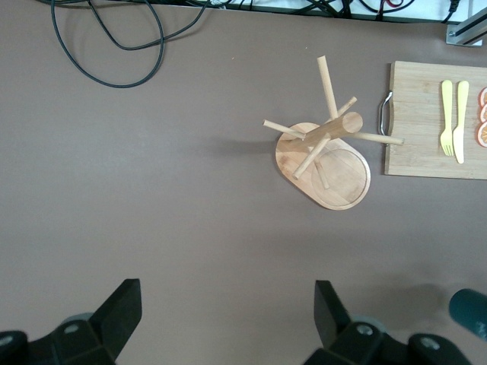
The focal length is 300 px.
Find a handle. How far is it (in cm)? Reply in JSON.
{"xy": [464, 84], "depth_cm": 62.1}
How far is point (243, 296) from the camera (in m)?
0.627
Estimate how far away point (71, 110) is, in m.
0.591
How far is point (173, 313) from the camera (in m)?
0.618
